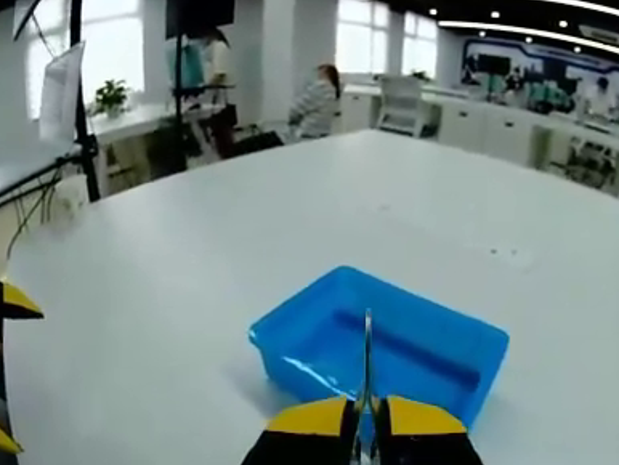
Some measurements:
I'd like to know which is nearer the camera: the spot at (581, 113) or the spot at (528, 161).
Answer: spot at (528, 161)
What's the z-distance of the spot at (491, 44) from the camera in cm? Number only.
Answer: 476
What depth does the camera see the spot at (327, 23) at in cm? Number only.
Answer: 386
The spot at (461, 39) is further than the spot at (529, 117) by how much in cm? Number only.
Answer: 307
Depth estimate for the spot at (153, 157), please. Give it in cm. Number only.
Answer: 249
